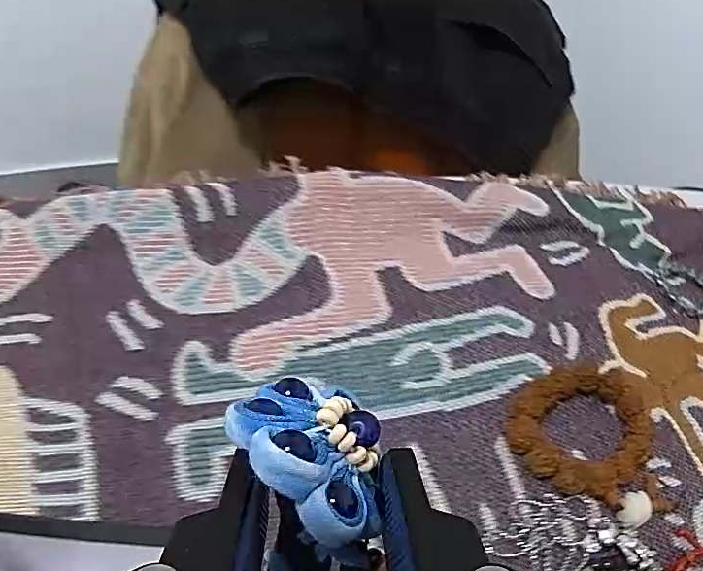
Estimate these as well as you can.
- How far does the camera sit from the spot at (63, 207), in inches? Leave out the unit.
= 14.2
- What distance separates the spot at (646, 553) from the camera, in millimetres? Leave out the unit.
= 253
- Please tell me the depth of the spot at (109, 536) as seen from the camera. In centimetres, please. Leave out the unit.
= 18.0
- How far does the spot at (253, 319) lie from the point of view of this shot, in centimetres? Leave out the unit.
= 34.3
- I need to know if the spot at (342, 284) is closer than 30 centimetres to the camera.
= no
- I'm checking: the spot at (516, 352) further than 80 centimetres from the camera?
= no
